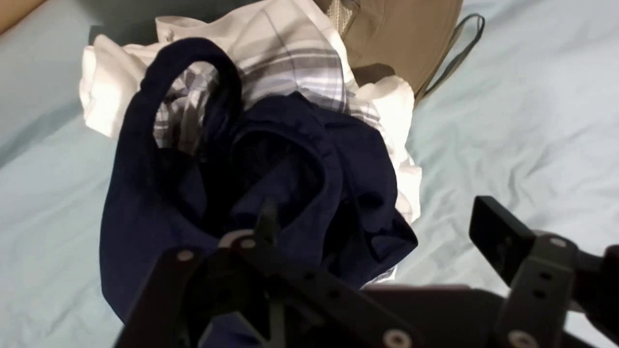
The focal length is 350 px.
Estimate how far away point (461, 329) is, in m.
0.082
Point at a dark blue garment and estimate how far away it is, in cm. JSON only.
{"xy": [288, 151], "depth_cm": 21.4}
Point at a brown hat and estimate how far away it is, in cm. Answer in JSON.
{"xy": [400, 33], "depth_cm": 37.8}
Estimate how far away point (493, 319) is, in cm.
8.0
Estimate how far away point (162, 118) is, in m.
0.247
